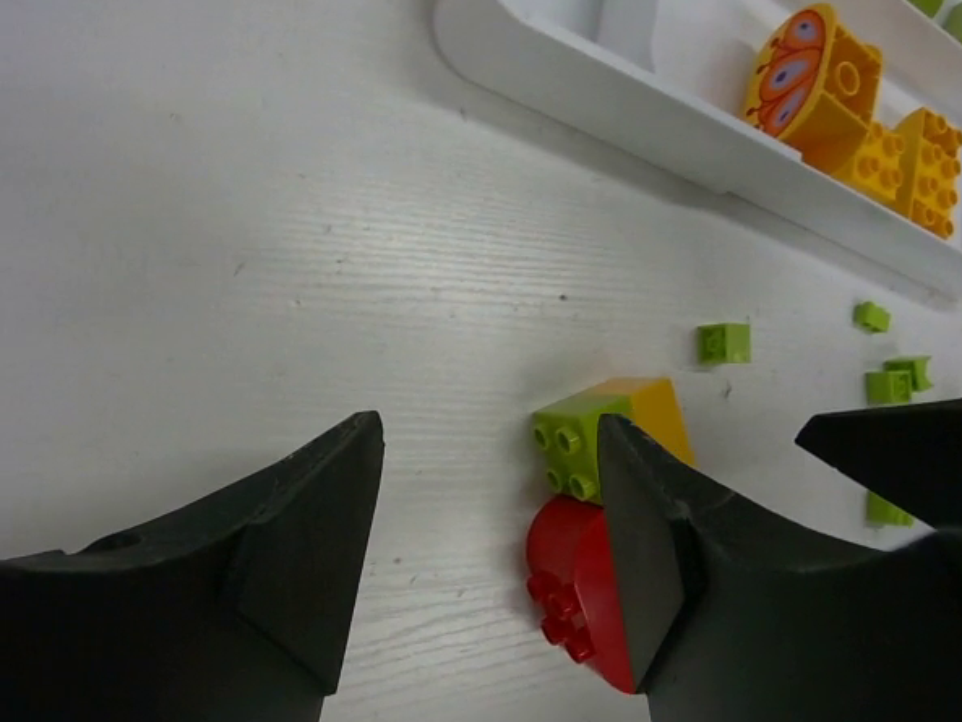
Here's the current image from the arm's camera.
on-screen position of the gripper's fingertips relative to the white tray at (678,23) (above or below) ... below
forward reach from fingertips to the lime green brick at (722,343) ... 8.0 centimeters
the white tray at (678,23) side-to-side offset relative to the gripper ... right 7.1 centimeters
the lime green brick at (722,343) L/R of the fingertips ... right
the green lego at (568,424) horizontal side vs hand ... right
